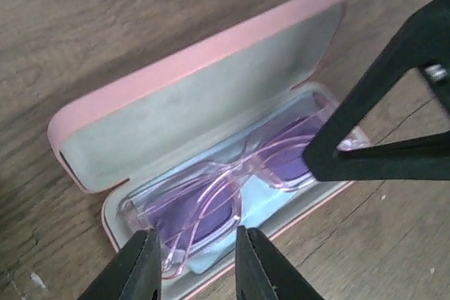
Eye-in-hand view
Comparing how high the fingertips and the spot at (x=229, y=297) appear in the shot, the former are higher.
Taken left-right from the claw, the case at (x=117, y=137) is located 3.7 cm to the left.
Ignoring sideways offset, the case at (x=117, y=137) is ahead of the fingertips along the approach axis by 7.6 cm.
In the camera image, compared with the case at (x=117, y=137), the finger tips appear lower.
